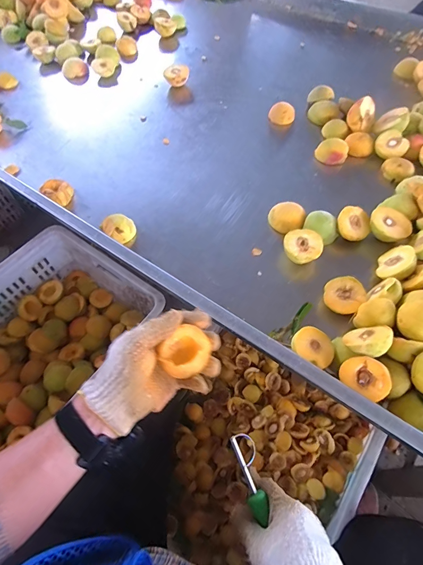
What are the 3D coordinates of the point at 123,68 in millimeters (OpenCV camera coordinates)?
(-240, -580, 918)

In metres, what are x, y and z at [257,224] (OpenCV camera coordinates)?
(0.087, -0.108, 0.631)

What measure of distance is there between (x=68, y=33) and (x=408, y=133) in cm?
98.7

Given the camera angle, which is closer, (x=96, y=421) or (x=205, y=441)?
(x=96, y=421)

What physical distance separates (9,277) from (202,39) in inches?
33.21

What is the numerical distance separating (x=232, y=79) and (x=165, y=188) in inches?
16.80

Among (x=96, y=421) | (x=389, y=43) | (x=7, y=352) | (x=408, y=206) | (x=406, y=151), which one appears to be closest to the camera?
(x=96, y=421)

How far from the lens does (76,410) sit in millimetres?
333

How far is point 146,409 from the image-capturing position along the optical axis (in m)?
0.36

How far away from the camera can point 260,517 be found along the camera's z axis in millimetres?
365

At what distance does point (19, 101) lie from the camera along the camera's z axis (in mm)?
851

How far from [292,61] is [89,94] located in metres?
0.54

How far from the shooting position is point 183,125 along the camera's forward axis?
79.3cm

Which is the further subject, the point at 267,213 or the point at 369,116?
the point at 369,116

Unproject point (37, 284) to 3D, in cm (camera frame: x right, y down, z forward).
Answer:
(-42.4, 0.6, 82.8)

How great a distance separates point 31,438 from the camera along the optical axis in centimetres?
32.7

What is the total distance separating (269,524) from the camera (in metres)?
0.35

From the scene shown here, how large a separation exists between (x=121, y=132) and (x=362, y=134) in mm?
524

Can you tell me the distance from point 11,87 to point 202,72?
19.61 inches

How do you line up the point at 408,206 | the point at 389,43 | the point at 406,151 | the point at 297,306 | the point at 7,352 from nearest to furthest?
1. the point at 297,306
2. the point at 408,206
3. the point at 406,151
4. the point at 7,352
5. the point at 389,43

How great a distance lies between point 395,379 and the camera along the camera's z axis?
453 millimetres

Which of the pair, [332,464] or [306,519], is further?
[332,464]

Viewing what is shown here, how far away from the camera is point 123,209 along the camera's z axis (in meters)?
0.65
